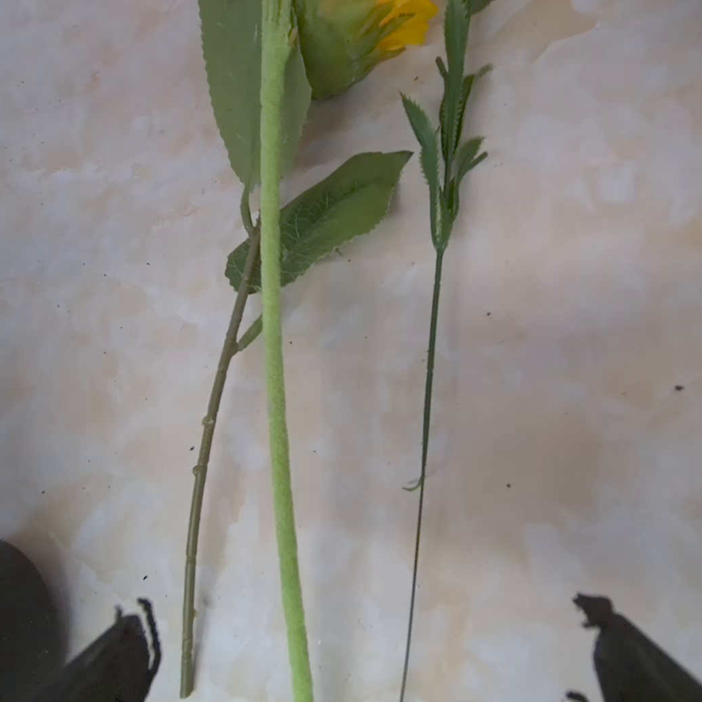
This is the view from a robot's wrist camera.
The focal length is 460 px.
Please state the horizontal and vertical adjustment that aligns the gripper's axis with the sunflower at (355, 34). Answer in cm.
left: 0.8 cm; up: 12.6 cm
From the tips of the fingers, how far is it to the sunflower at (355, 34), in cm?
20.5 cm
